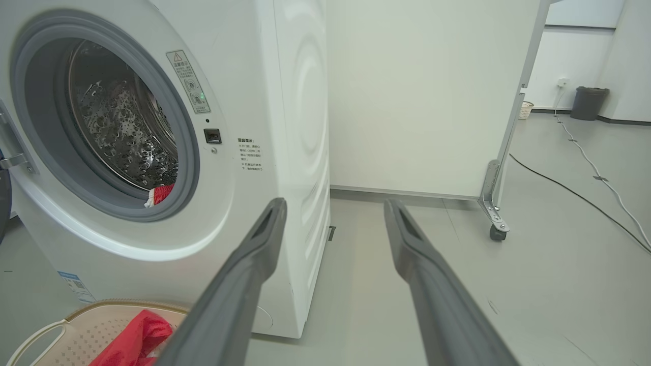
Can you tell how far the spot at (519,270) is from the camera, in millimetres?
700 mm from the camera.
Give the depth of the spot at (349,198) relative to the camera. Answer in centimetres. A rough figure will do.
Depth: 113 cm.
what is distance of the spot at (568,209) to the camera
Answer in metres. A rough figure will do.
I'd estimate 0.96 m.
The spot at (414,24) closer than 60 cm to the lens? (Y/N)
N.
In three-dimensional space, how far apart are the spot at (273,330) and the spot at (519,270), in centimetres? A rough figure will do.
I get 70 cm.
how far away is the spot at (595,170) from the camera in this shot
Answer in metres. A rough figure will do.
About 1.40 m from the camera.
